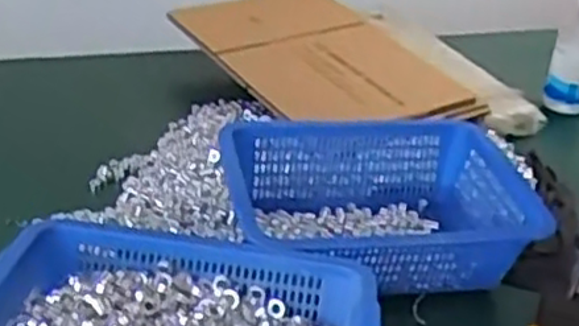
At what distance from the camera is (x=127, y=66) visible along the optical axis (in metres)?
1.322

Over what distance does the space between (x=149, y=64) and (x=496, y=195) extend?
2.140ft

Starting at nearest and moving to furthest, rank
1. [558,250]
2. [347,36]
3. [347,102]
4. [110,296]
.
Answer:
[110,296] < [558,250] < [347,102] < [347,36]

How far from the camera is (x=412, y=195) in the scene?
3.200 ft

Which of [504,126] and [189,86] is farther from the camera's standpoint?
[189,86]

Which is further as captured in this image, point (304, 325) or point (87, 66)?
point (87, 66)

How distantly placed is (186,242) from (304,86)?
0.504 metres

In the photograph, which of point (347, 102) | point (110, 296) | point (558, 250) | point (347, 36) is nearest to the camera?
point (110, 296)

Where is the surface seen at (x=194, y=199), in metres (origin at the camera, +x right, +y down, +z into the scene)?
(-0.106, 0.041, 0.927)

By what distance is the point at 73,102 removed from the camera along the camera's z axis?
1248 mm

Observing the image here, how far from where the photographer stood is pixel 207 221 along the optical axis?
2.976ft

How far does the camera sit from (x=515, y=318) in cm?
83.7

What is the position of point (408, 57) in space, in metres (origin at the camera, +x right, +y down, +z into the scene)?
(0.176, -0.157, 1.242)

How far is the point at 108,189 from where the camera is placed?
973 mm

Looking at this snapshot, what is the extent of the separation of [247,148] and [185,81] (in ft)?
1.504

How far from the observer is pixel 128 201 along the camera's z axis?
3.062 ft

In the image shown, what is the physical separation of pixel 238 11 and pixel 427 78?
332mm

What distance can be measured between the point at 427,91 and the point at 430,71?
0.121 ft

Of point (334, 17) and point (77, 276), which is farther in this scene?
point (334, 17)

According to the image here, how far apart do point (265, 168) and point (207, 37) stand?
452 millimetres

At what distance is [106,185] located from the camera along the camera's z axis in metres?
0.974

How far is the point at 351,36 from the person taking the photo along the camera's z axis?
1258 mm

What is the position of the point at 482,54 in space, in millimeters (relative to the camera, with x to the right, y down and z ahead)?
(322, -181, 1403)
